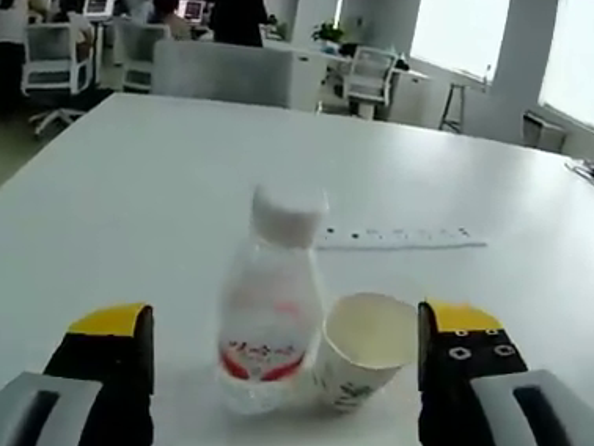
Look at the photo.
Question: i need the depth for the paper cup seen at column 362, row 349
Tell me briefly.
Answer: The paper cup seen at column 362, row 349 is at a depth of 9.2 in.

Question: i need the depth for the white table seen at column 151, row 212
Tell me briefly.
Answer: The white table seen at column 151, row 212 is at a depth of 15.3 in.

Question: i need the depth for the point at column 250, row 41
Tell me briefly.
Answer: The point at column 250, row 41 is at a depth of 91.6 in.

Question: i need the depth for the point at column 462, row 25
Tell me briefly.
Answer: The point at column 462, row 25 is at a depth of 115.9 in.

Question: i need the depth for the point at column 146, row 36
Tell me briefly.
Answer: The point at column 146, row 36 is at a depth of 75.2 in.

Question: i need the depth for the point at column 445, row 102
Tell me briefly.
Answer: The point at column 445, row 102 is at a depth of 129.4 in.

